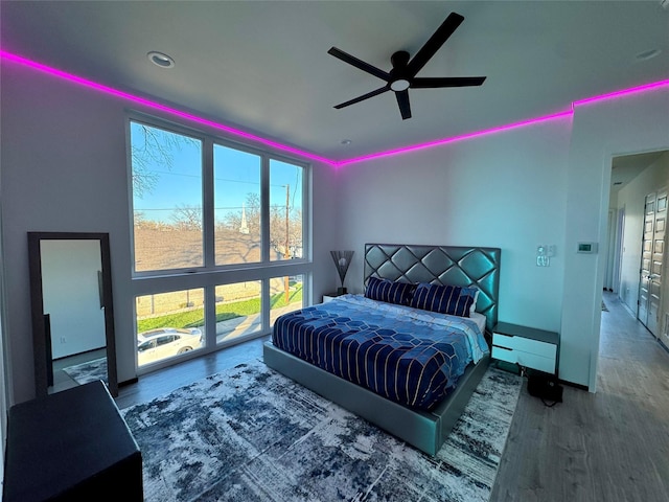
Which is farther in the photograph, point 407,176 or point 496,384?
point 407,176

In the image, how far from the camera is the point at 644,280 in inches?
181

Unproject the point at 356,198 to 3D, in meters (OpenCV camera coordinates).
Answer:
(0.42, -0.98, 5.04)

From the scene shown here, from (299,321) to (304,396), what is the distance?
0.74 meters

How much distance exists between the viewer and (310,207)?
16.2 feet

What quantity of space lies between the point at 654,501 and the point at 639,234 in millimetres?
5412

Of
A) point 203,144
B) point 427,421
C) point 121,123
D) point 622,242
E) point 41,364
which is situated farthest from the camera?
point 622,242

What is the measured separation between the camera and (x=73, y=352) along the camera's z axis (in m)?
2.61

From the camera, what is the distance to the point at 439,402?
210cm

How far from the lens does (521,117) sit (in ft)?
10.4

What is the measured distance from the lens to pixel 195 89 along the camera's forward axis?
2631 millimetres

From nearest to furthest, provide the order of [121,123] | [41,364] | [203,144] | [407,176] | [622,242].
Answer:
1. [41,364]
2. [121,123]
3. [203,144]
4. [407,176]
5. [622,242]

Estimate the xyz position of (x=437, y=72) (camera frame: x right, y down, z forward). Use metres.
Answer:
(0.90, -1.56, 2.36)

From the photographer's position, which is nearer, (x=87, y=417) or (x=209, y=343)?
(x=87, y=417)

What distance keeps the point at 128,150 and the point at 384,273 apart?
12.4 feet

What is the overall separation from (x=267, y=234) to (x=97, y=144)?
2.22 metres

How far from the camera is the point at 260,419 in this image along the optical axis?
7.65 feet

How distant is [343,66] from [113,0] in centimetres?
153

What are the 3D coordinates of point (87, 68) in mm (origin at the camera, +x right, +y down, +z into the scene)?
(-2138, -1577, 2336)

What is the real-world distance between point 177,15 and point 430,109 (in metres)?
2.39

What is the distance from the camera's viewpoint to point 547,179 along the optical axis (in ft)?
10.4

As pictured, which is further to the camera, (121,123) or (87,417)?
(121,123)

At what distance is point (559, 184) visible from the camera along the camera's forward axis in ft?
10.2
